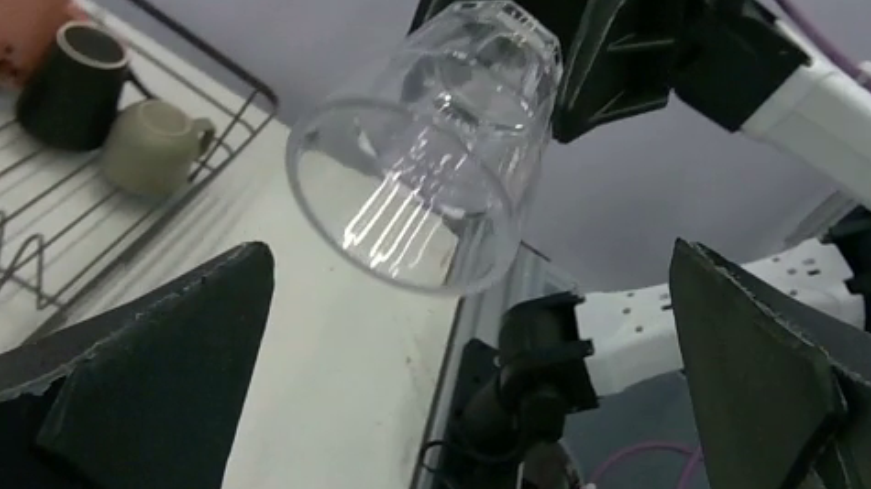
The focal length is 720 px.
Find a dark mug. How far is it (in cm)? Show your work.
Position in the image: (70, 103)
Edge pixels: (46, 143), (111, 35)
Apparent size = √((111 - 46)² + (143 - 35)²) = 126 px
True size ≈ 9.4 cm
Depth = focal length × true size / apparent size = 720 × 9.4 / 126 = 53.7 cm
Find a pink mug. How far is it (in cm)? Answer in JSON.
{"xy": [17, 13], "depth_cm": 51.1}
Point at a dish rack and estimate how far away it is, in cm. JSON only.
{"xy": [17, 228], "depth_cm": 49.1}
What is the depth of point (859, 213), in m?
0.509
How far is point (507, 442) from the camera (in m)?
0.540
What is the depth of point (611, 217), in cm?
83.2
